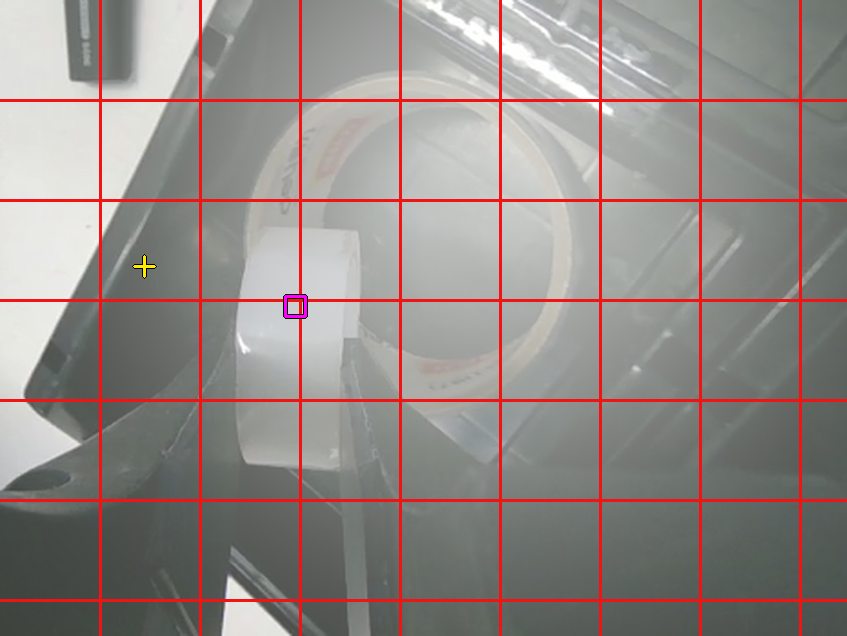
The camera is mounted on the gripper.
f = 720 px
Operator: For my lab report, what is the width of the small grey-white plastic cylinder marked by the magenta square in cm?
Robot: About 2.0 centimeters
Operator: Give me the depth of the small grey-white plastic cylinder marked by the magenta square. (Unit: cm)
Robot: About 13.6 centimeters
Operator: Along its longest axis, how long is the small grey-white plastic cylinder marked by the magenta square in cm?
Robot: About 4.9 centimeters
